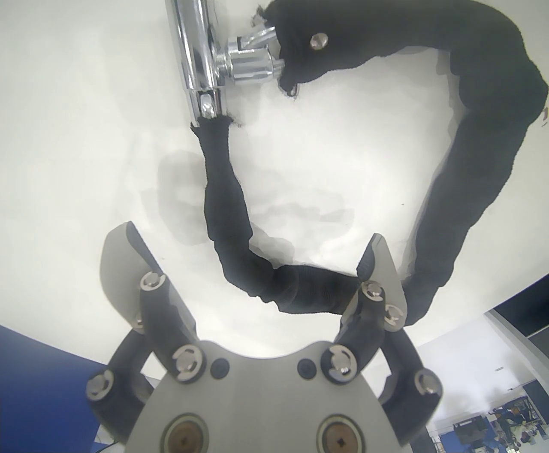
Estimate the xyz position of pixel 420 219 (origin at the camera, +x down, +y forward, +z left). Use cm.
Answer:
(-0.6, 14.4, -11.1)

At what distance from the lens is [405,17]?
6.7 centimetres

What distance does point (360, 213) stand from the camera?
5.56 inches

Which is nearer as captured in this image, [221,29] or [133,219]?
[221,29]

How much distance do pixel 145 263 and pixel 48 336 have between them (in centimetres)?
29.2

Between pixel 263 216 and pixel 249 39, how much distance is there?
9.3 cm

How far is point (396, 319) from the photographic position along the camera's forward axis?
81mm

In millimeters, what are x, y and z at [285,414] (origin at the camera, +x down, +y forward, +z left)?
(46, 49, -5)

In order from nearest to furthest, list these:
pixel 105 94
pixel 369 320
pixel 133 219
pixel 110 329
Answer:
pixel 369 320, pixel 105 94, pixel 133 219, pixel 110 329

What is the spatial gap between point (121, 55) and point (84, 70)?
0.021m

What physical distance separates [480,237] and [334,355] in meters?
0.183

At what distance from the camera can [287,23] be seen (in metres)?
0.070

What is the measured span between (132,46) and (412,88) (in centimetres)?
13.6

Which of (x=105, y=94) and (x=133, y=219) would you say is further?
(x=133, y=219)

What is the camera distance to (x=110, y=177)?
0.122 metres

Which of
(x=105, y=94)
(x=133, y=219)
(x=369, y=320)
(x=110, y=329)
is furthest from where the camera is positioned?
(x=110, y=329)

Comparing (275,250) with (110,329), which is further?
(110,329)

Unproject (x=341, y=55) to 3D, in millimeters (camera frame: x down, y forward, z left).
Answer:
(-69, 79, -30)

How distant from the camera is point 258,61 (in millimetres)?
79

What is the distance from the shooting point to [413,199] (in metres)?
0.135

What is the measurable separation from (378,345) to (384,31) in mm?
116

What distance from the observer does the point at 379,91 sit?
10.0cm

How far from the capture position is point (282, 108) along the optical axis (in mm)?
105
